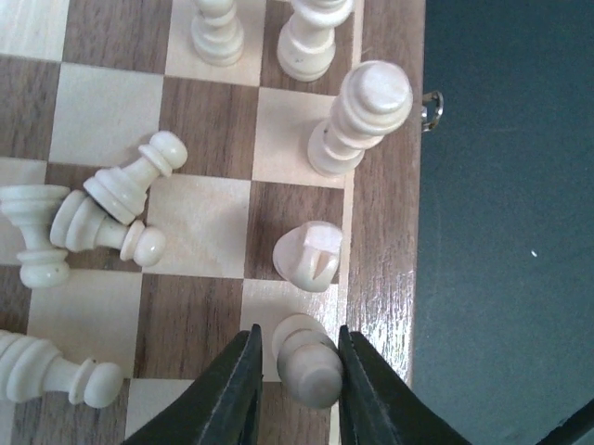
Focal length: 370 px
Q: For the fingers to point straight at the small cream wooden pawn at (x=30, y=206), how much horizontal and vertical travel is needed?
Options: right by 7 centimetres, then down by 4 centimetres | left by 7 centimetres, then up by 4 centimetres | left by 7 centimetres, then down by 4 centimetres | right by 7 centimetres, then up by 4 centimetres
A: left by 7 centimetres, then up by 4 centimetres
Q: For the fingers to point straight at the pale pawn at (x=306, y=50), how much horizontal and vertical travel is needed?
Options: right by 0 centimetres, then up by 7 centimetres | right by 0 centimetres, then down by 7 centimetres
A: right by 0 centimetres, then up by 7 centimetres
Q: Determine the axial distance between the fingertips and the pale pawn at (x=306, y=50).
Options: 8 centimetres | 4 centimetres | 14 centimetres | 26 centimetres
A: 4 centimetres
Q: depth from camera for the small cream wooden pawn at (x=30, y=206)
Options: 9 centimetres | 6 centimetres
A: 9 centimetres
